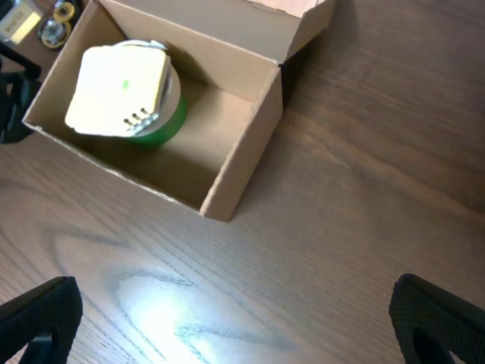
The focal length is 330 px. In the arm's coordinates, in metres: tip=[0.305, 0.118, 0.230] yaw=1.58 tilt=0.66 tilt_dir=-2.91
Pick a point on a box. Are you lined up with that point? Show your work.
Box: at (230, 38)
Where the gripper would land if lowered vertically: (274, 266)
Error right in the image ≈ -0.027 m
Error up in the image ≈ 0.185 m
Image right, in the arm's axes = (cos(yaw), sin(yaw)) = (cos(1.58), sin(1.58)) = (-0.009, 1.000)
Image up, in the arm's axes = (-sin(yaw), cos(yaw)) = (-1.000, -0.009)
Move = error right · image right + error up · image up = -0.027 · (-0.009, 1.000) + 0.185 · (-1.000, -0.009) = (-0.185, -0.029) m
Goal = tip + move = (0.305, 0.118) + (-0.185, -0.029) = (0.120, 0.089) m
Length of the move = √((-0.185)² + (-0.029)²) = 0.187 m
Lined up (within 0.02 m)? 0.187 ≥ 0.02, so no
